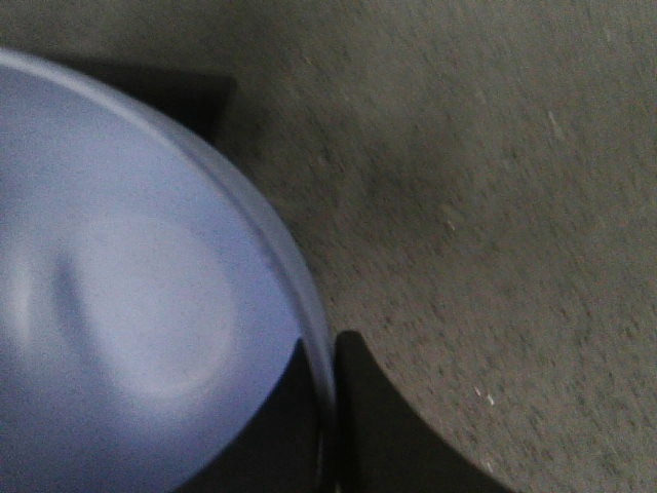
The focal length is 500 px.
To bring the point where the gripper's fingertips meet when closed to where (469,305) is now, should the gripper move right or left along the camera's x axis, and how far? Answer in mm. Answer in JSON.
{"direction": "right", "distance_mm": 75}

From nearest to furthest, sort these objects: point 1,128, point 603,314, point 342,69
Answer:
point 1,128
point 603,314
point 342,69

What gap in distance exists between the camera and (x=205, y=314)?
150 mm

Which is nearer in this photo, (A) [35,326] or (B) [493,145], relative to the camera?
(A) [35,326]

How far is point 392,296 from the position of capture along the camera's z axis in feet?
0.929

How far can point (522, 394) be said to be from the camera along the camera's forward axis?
266 mm

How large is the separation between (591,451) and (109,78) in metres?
0.366

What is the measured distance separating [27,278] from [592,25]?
0.337 meters

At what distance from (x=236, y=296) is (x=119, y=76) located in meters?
0.263

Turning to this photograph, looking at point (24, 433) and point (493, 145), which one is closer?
point (24, 433)

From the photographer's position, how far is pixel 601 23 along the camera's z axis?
0.318m

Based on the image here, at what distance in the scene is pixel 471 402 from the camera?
0.267 m

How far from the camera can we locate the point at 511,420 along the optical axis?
0.866 ft

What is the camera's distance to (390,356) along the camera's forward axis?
0.900 feet

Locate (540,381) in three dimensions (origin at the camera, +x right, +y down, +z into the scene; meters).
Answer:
(0.110, 0.077, 0.267)

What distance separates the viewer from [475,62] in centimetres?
32.1

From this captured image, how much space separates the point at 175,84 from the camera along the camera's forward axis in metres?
0.336

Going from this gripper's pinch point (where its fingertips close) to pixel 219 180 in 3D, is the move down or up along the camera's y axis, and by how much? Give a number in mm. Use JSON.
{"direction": "up", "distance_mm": 43}

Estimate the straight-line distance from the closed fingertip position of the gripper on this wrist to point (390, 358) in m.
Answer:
0.164

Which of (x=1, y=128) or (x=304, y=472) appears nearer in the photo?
(x=304, y=472)

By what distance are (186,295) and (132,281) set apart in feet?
0.055

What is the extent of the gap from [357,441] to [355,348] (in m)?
0.032

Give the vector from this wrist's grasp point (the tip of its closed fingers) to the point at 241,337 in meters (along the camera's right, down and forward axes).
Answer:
(-0.027, -0.002, 0.028)

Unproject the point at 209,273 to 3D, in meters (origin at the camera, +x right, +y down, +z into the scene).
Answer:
(-0.035, 0.011, 0.145)

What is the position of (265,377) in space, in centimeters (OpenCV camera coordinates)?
(-1.9, 3.9, 13.9)

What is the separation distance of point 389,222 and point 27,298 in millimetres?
193

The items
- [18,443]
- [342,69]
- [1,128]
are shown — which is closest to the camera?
[1,128]
